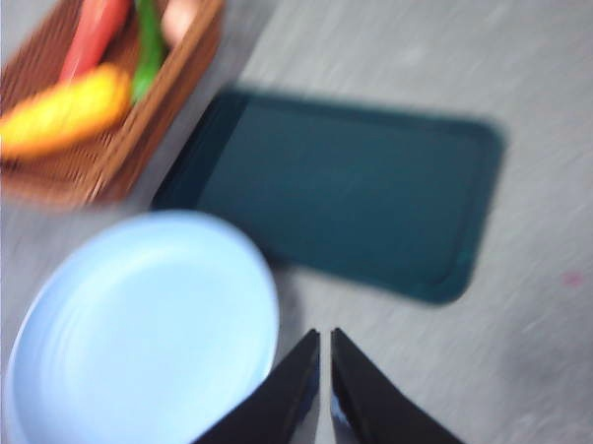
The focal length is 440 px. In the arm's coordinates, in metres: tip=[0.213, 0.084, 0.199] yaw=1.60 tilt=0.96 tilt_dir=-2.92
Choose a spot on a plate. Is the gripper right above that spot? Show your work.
Plate: pixel (139, 325)
Where the gripper would land: (397, 435)
Gap right in the image ≈ -0.189 m
Gap up in the image ≈ 0.082 m
Image right, in the arm's axes = (cos(yaw), sin(yaw)) = (cos(1.60), sin(1.60)) = (-0.029, 1.000)
Image up, in the arm's axes = (-sin(yaw), cos(yaw)) = (-1.000, -0.029)
Move = gap right · image right + gap up · image up = -0.189 · (-0.029, 1.000) + 0.082 · (-1.000, -0.029) = (-0.077, -0.191) m
Goal = tip + move = (0.213, 0.084) + (-0.077, -0.191) = (0.136, -0.107) m
Length of the move = √((-0.077)² + (-0.191)²) = 0.206 m
Lined up (within 0.02 m)? 0.206 ≥ 0.02, so no
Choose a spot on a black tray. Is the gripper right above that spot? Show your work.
Black tray: pixel (345, 187)
Where the gripper would land: (397, 435)
Gap right in the image ≈ -0.025 m
Gap up in the image ≈ 0.183 m
Image right, in the arm's axes = (cos(yaw), sin(yaw)) = (cos(1.60), sin(1.60)) = (-0.029, 1.000)
Image up, in the arm's axes = (-sin(yaw), cos(yaw)) = (-1.000, -0.029)
Move = gap right · image right + gap up · image up = -0.025 · (-0.029, 1.000) + 0.183 · (-1.000, -0.029) = (-0.182, -0.030) m
Goal = tip + move = (0.213, 0.084) + (-0.182, -0.030) = (0.031, 0.054) m
Length of the move = √((-0.182)² + (-0.030)²) = 0.184 m
Lined up (within 0.02 m)? 0.184 ≥ 0.02, so no
